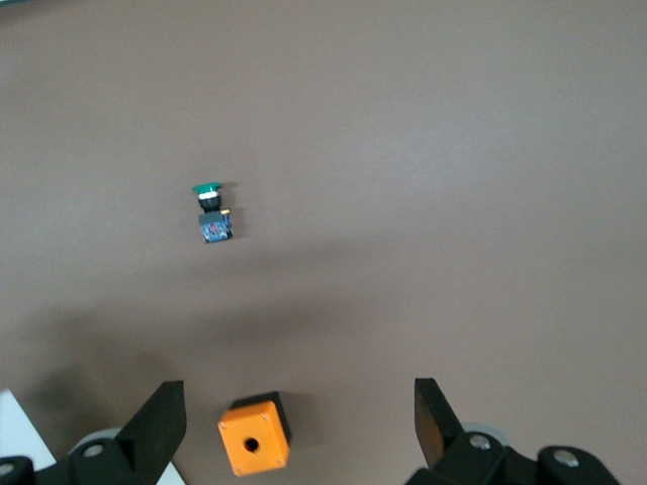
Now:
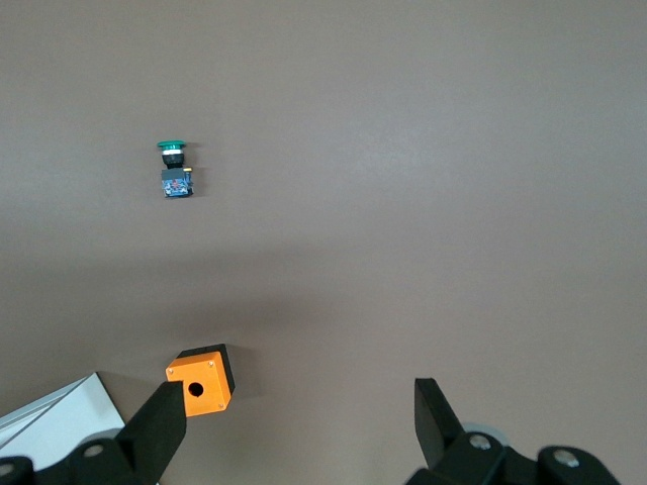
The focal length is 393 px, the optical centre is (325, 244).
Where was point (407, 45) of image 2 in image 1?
[452, 53]
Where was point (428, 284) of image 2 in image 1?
[496, 314]
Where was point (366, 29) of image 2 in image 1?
[404, 41]
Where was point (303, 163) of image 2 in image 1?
[347, 193]
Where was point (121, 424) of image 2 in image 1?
[178, 480]
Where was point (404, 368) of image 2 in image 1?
[477, 409]
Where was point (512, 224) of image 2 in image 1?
[591, 240]
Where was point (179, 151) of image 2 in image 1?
[215, 193]
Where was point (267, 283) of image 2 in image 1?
[317, 324]
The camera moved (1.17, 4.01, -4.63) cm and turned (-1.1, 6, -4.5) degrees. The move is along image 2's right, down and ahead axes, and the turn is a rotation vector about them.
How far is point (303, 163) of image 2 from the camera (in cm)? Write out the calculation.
Same point in image 1: (347, 193)
Lens distortion: small
With the camera's turn undone = (347, 193) rotated by (1.1, -6, 4.5) degrees = (310, 186)
Shift in y = 186 - 163 = 23 px
Pixels from centre = 186 - 244 = -58 px
Depth = (focal length * move down - pixels from centre * move ahead) / shift = (393 * 4.01 - (-58) * (-4.63)) / 23 = (1575.93 - 268.54) / 23 = 1307.39 / 23 = 56.8 cm
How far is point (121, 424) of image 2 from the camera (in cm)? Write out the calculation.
Same point in image 1: (178, 480)
Lens distortion: small
With the camera's turn undone = (178, 480) rotated by (1.1, -6, 4.5) degrees = (112, 467)
Shift in y = 467 - 424 = 43 px
Pixels from centre = 467 - 244 = 223 px
Depth = (focal length * move down - pixels from centre * move ahead) / shift = (393 * 4.01 - 223 * (-4.63)) / 43 = (1575.93 - (-1032.49)) / 43 = 2608.42 / 43 = 60.7 cm
